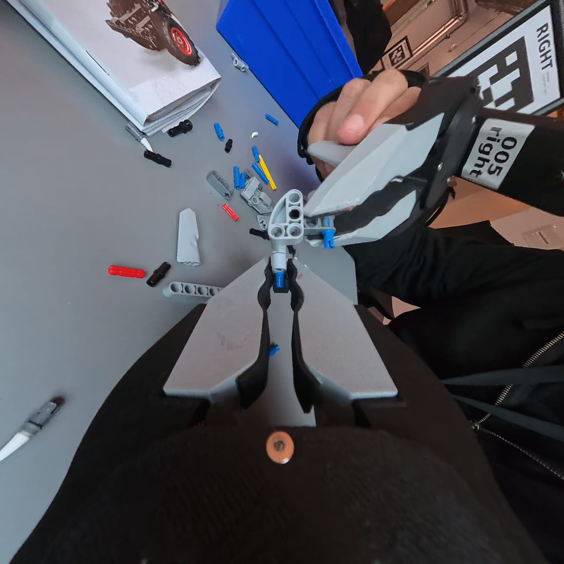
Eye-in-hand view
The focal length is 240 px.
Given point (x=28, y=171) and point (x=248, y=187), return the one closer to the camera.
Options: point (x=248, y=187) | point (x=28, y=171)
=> point (x=28, y=171)
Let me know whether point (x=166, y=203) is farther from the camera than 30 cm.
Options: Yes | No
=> No
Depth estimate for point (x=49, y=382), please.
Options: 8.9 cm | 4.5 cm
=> 8.9 cm
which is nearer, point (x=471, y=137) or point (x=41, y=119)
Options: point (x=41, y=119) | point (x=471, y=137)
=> point (x=41, y=119)
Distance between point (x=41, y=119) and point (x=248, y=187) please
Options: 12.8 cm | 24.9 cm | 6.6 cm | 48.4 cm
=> 12.8 cm
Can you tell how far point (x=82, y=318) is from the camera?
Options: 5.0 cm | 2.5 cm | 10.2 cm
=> 10.2 cm
